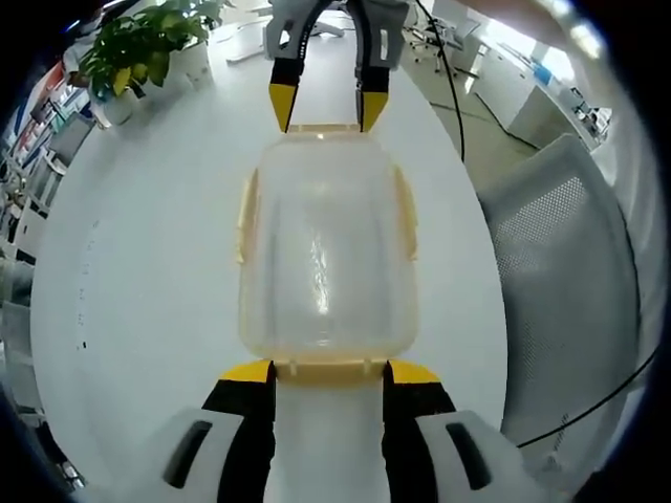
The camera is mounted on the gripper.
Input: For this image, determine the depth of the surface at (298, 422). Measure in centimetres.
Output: ~16.0 cm
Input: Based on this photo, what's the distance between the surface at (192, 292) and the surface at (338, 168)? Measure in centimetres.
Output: ~20.1 cm
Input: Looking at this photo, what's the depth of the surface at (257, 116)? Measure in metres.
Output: ~0.280 m
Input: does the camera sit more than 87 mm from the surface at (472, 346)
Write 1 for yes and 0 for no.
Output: 1
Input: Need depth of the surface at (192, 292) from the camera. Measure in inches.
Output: ~7.7 in
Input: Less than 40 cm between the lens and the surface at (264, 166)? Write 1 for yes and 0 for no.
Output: 1
